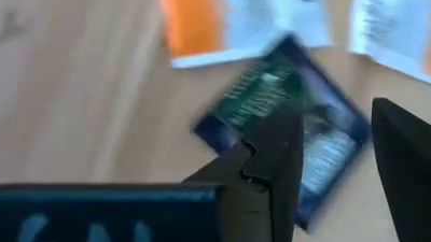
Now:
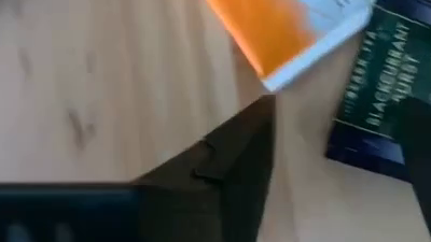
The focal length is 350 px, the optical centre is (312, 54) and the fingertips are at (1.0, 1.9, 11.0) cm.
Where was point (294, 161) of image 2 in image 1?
[167, 124]
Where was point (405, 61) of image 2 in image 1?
[276, 92]
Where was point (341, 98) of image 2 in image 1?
[220, 97]
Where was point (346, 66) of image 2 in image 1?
[233, 77]
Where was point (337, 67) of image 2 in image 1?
[229, 74]
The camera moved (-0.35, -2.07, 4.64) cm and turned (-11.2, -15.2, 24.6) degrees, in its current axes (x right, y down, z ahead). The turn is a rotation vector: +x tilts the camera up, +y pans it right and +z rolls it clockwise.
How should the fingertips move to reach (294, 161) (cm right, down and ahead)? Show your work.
Match in image 1: (167, 124)
Lens distortion: small
Corrected for the turn = (167, 124) rotated by (11.2, 15.2, -24.6) degrees = (291, 85)
Shift in y = 85 - 161 = -76 px
Pixels from centre = 85 - 54 = 31 px
Depth = (focal length · move down - pixels from centre · move ahead) / shift = (350 · (-2.07) - 31 · 4.64) / (-76) = (-724.5 - 143.84) / (-76) = -868.34 / (-76) = 11.4 cm
Right of the camera = (x - centre x) · depth / focal length = (294 - 312) · 11.4 / 350 = -0.6 cm
Down from the camera = (y - centre y) · depth / focal length = (161 - 54) · 11.4 / 350 = 3.5 cm
From the fingertips = (right, down, depth) - fingertips = (-0.6, 3.5, 11.4) - (1.0, 1.9, 11.0) = (-1.6, 1.6, 0.4) cm
Between the fingers? maybe
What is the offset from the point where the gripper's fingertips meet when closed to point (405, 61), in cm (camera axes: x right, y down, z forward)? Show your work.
Match in image 1: (276, 92)
Lens distortion: small
Corrected for the turn = (276, 92) rotated by (11.2, 15.2, -24.6) degrees = (372, 17)
Shift in y = 17 - 61 = -44 px
Pixels from centre = 17 - 54 = -37 px
Depth = (focal length · move down - pixels from centre · move ahead) / shift = (350 · (-2.07) - (-37) · 4.64) / (-44) = (-724.5 - (-171.68)) / (-44) = -552.82 / (-44) = 12.6 cm
Right of the camera = (x - centre x) · depth / focal length = (405 - 312) · 12.6 / 350 = 3.3 cm
Down from the camera = (y - centre y) · depth / focal length = (61 - 54) · 12.6 / 350 = 0.3 cm
From the fingertips = (right, down, depth) - fingertips = (3.3, 0.3, 12.6) - (1.0, 1.9, 11.0) = (2.3, -1.6, 1.6) cm
Between the fingers? no
